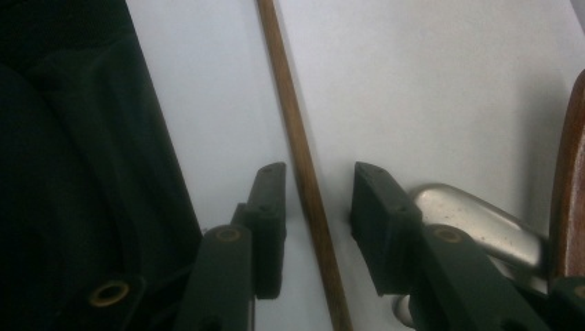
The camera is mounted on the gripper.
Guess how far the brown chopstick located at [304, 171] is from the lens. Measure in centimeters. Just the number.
11.2
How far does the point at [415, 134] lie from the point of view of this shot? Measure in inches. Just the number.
4.3
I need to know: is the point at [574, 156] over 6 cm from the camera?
Yes.
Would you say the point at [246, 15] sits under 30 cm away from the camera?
Yes.
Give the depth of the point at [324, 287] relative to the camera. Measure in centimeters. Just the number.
11.2
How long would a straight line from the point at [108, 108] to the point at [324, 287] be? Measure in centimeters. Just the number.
14.9
